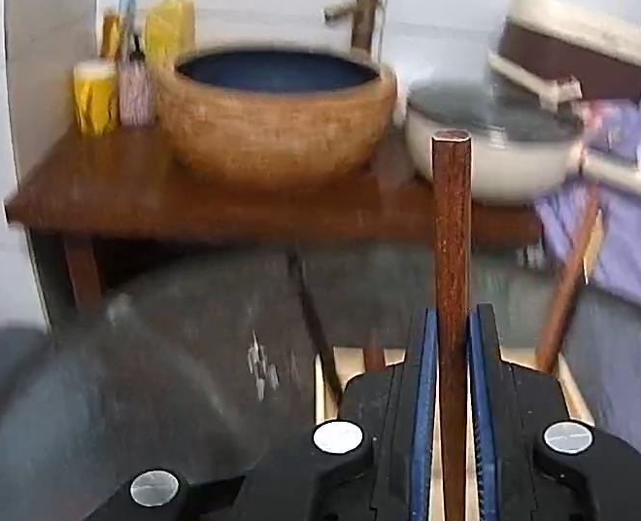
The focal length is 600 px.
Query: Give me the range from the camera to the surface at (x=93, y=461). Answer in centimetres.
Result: The surface at (x=93, y=461) sits about 44.3 cm away.
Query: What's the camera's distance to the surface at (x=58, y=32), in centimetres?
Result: Close to 91.3 cm.
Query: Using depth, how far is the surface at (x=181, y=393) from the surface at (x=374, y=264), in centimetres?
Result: Looks like 30.3 cm.
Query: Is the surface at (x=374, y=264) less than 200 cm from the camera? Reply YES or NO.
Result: YES.
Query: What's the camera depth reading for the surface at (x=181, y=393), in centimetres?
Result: 52.0 cm, roughly.
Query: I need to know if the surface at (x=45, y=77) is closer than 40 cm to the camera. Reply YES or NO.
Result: NO.
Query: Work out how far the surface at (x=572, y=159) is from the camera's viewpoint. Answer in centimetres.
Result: That's 81.5 cm.
